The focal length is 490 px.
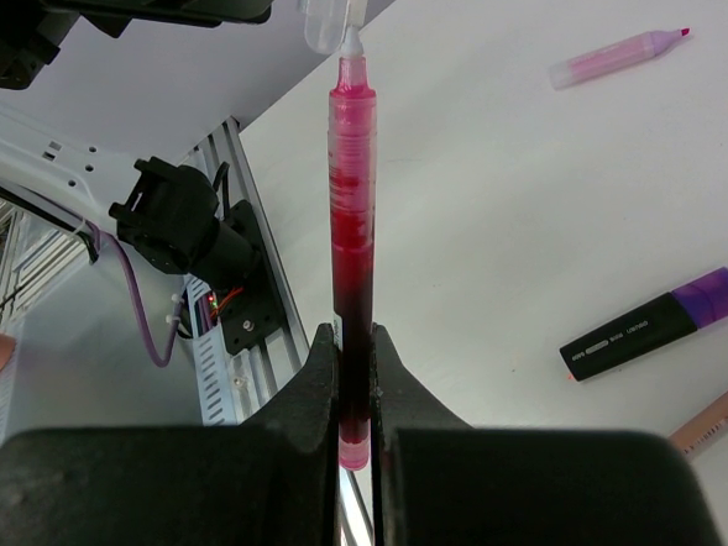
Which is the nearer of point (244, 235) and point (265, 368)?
point (265, 368)

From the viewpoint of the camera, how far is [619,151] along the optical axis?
0.36m

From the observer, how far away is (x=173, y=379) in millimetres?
514

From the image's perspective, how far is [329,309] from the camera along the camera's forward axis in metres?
0.44

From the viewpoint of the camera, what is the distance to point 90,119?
2.181 feet

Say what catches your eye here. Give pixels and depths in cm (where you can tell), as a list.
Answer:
- red-pink pen (351,221): 10.0 cm
- clear pen cap (330,9)
- orange pen (718,411): 25.0 cm
- pale pink pen (619,58): 38.9 cm

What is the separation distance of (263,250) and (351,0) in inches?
16.98

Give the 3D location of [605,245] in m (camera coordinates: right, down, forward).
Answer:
(0.167, -0.019, 0.333)

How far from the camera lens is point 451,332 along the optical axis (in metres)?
0.36

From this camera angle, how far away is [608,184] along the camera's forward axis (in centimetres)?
35.3

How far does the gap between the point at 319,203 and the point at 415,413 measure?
1.486ft

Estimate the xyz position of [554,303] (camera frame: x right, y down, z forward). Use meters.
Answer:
(0.132, 0.021, 0.333)

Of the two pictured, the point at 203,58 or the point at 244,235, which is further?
the point at 203,58

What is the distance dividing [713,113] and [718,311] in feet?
0.52

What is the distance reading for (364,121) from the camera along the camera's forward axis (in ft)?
0.29

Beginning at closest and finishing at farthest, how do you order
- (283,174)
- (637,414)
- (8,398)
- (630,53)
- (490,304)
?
(637,414) → (490,304) → (630,53) → (283,174) → (8,398)

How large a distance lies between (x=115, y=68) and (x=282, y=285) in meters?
0.40

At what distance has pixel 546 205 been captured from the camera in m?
0.37
